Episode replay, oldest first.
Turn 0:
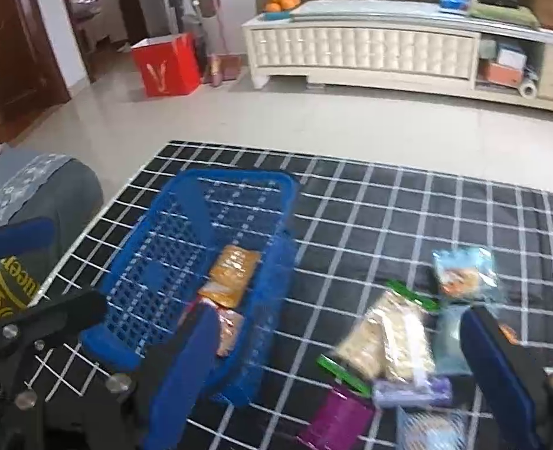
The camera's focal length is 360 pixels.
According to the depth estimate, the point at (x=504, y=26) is 111.5 centimetres from the camera.
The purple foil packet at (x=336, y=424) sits 31.6 centimetres from the camera.
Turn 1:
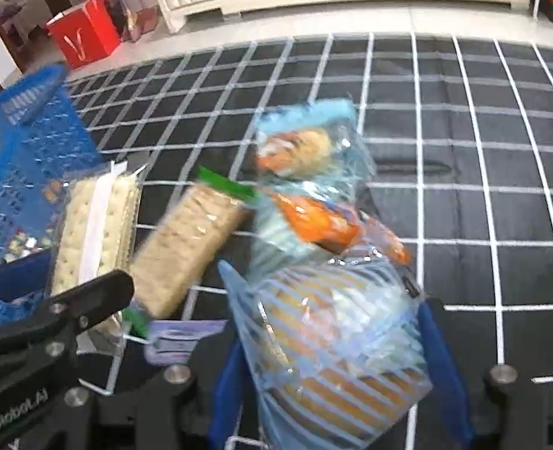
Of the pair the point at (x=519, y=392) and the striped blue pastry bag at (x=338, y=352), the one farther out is the striped blue pastry bag at (x=338, y=352).
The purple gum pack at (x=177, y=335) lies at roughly 20.8 centimetres from the camera.
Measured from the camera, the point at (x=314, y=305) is 9.7 centimetres away.
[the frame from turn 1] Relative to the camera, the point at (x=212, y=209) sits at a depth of 27.0 centimetres.
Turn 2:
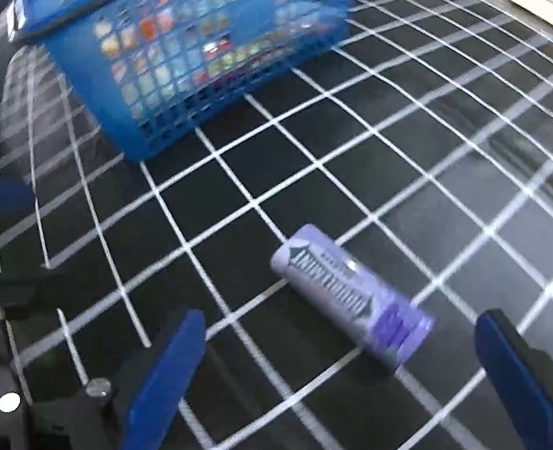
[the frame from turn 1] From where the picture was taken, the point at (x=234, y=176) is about 30.2 centimetres away.
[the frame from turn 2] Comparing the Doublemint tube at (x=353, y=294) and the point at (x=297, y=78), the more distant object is the point at (x=297, y=78).
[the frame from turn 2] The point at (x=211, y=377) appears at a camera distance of 16.2 centimetres.
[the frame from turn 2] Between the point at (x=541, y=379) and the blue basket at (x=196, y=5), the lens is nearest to the point at (x=541, y=379).
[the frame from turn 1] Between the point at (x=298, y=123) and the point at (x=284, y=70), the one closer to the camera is the point at (x=298, y=123).
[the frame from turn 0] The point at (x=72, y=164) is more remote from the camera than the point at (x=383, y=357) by 51.7 centimetres.
